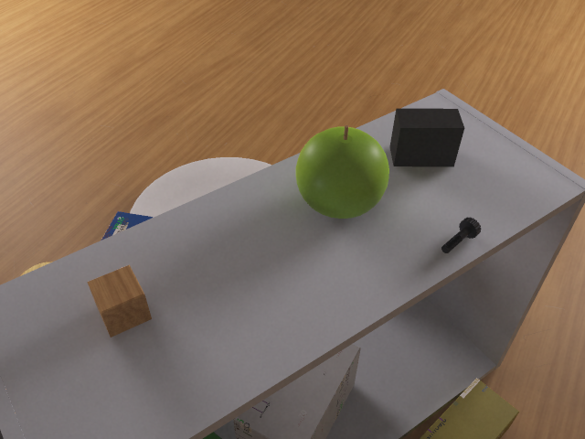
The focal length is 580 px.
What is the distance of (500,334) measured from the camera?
0.60m

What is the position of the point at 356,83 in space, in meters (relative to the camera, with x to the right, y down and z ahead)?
(0.113, -0.239, 1.025)

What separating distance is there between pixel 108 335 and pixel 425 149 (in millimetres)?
265

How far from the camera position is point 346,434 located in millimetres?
574

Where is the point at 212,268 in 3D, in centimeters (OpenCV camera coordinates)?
(-5.3, 3.2, 38.6)

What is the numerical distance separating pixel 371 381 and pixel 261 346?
303 millimetres

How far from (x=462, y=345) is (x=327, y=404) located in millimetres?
205

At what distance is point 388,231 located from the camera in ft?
1.35

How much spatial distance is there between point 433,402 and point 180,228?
344 millimetres

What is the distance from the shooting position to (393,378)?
2.026 ft

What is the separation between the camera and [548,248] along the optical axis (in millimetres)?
499

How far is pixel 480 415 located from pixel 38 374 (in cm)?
41.1

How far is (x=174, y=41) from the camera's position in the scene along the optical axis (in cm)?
112.0

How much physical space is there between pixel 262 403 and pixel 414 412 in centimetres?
17.0

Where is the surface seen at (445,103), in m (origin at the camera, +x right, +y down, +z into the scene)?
(0.137, -0.103, 0.521)

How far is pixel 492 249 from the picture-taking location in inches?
15.82

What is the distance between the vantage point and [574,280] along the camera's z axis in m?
0.72

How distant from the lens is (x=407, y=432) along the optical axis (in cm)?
57.7
